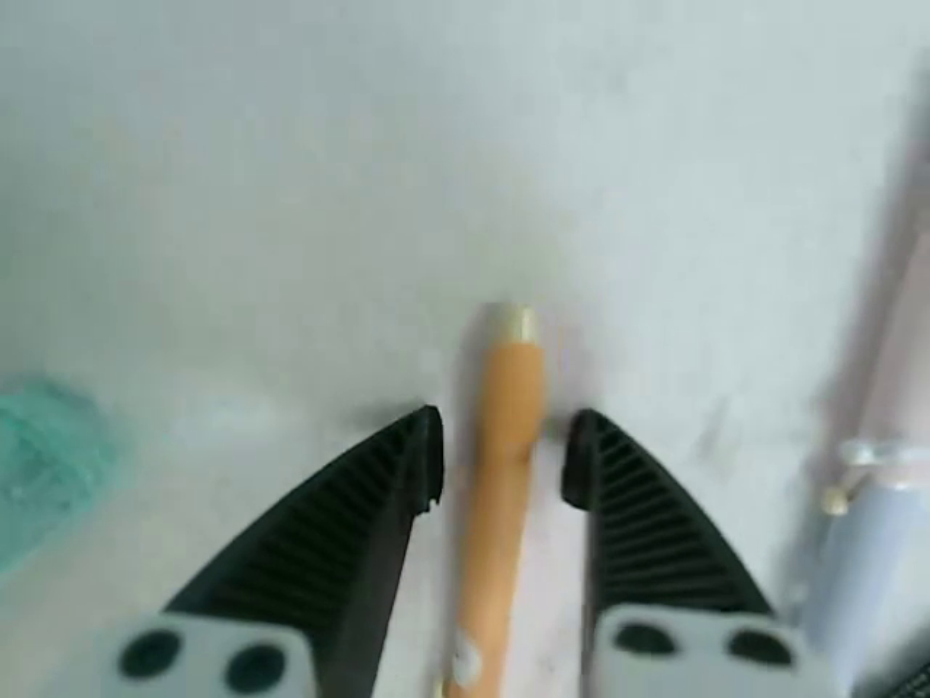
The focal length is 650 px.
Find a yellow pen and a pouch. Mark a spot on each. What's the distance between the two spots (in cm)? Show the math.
Yellow pen: pixel (502, 422), depth: about 11.9 cm
Pouch: pixel (44, 450), depth: about 12.5 cm
Difference in the image plane: about 8.7 cm
Depth difference = 12.5 - 11.9 = 0.6 cm
Straight-line distance = sqrt(difference in the image plane^2 + depth difference^2) = sqrt(8.7^2 + 0.6^2) = 8.7 cm
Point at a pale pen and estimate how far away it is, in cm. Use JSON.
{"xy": [874, 509], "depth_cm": 12.4}
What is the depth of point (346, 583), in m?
0.09
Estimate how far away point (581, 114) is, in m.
0.10
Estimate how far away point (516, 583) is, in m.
0.14
